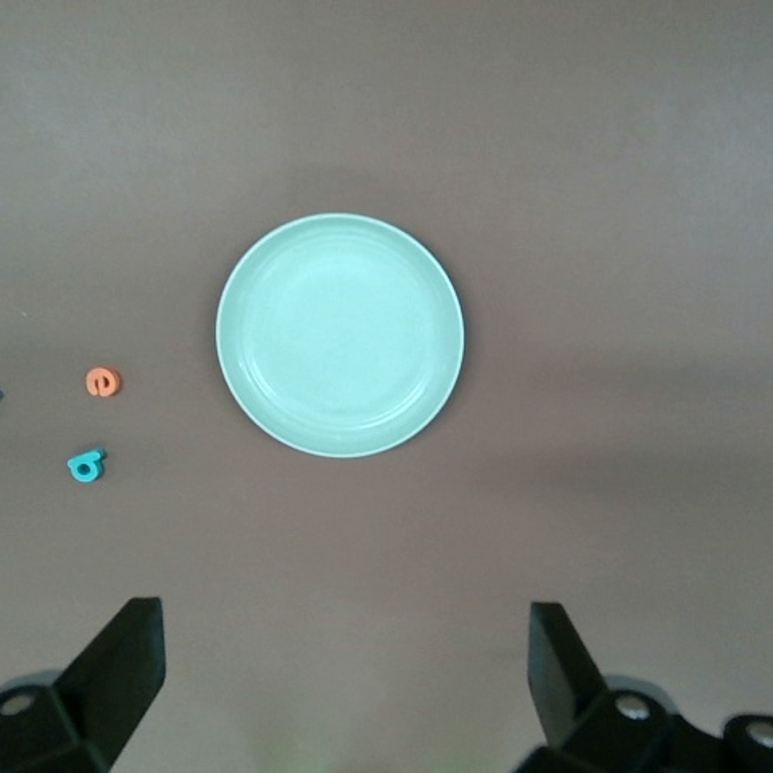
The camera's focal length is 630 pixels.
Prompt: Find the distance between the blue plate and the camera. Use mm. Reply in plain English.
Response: Somewhere near 518 mm.

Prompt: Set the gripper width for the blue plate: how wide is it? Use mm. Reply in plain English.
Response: I'd put it at 198 mm.

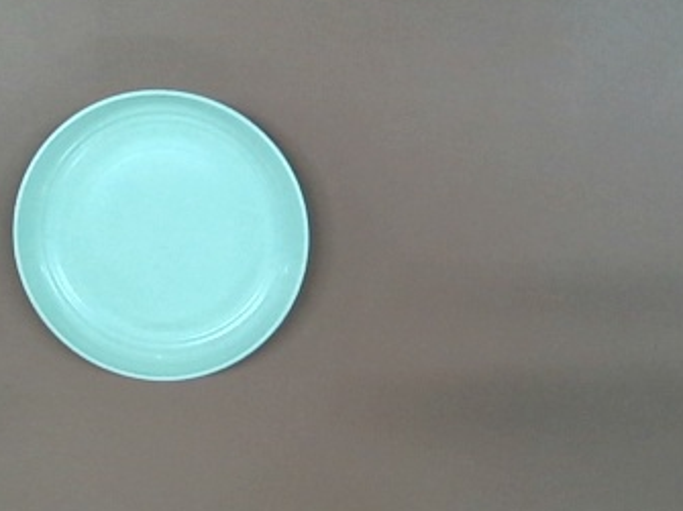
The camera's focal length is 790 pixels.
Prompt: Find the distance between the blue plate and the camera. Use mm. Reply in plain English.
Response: Somewhere near 548 mm.

